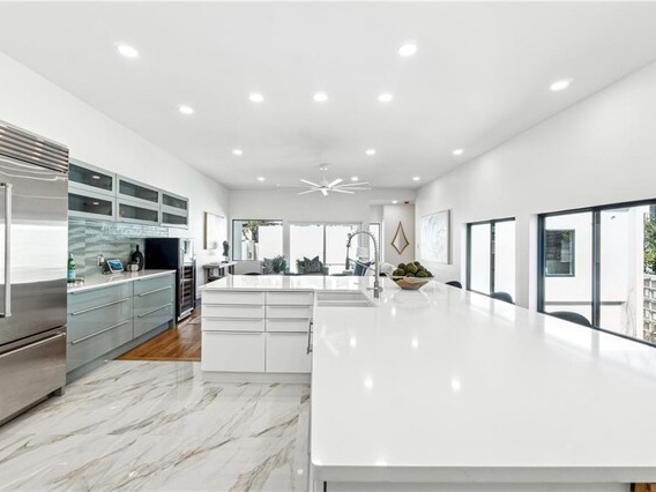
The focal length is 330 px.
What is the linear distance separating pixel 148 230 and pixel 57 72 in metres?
2.27

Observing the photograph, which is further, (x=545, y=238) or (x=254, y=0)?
(x=545, y=238)

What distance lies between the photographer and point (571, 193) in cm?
342

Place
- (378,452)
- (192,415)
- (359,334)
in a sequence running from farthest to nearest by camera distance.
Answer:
1. (192,415)
2. (359,334)
3. (378,452)

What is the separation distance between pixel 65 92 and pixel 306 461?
385 cm

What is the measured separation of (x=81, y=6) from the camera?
6.49ft

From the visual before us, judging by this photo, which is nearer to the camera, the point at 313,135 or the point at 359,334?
the point at 359,334

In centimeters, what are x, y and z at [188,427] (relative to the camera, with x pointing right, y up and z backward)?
(-95, -124, -219)

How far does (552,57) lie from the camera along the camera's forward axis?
100 inches

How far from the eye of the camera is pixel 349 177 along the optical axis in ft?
23.1

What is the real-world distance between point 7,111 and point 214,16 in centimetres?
192

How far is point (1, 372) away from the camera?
1.99 metres

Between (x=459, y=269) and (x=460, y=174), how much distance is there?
1752mm

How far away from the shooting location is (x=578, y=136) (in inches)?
131

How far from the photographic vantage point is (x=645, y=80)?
266cm

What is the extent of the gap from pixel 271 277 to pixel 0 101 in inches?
107

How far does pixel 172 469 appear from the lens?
5.90 ft

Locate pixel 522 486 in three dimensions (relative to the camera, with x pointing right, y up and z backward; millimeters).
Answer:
(353, -438, -605)

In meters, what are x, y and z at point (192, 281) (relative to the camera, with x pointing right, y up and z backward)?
(-2.34, -0.61, -5.53)

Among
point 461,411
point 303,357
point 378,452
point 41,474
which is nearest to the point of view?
point 378,452

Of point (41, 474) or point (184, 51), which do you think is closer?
point (41, 474)

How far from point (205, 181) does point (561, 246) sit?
6163 mm

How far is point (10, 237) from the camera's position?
200cm
